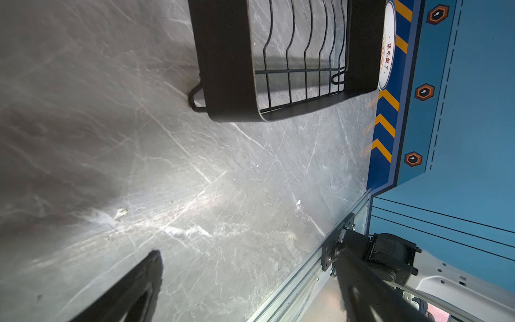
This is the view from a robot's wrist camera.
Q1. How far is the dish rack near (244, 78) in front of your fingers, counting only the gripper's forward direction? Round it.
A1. 4 cm.

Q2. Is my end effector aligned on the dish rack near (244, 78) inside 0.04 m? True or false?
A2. False.

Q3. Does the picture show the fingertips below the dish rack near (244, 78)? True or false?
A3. True.

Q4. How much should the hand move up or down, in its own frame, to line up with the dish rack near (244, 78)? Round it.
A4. Up 8 cm.

